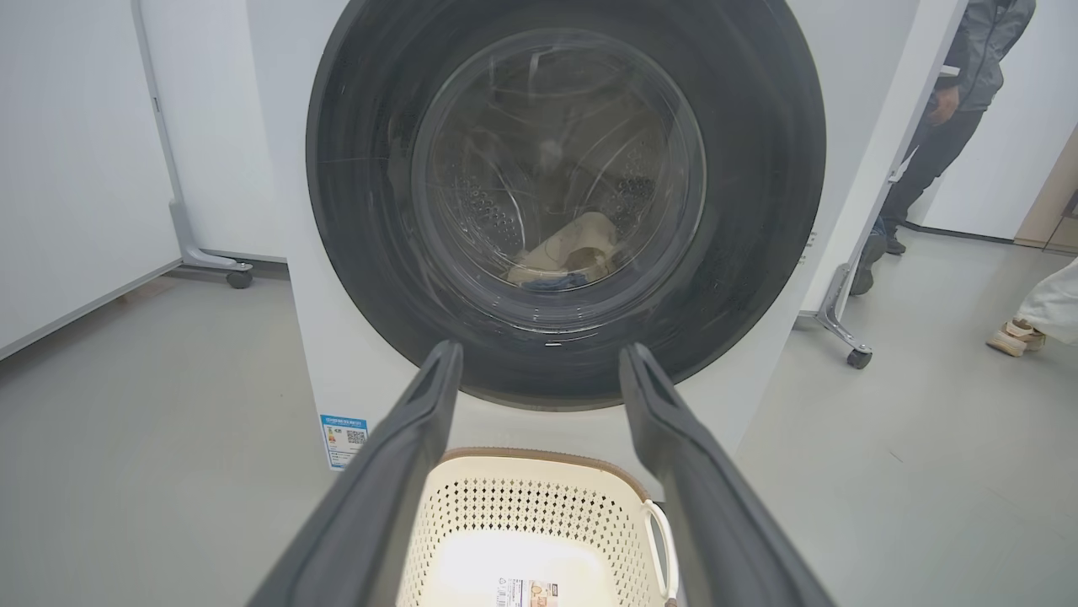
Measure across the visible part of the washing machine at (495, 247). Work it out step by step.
True size ≈ 53.5 cm
Edges: (289, 247), (805, 247)
Size in pixels = 805 − 289 = 516 px
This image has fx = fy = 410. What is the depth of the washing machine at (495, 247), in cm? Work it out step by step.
Distance = focal length × true size / size in pixels = 410 × 53.5 / 516 = 42.5 cm
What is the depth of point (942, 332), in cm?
133.6
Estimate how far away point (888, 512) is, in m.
0.68
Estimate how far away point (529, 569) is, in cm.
53.7
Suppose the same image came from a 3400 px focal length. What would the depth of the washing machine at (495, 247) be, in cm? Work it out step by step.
Distance = focal length × true size / size in pixels = 3400 × 53.5 / 516 = 352.5 cm
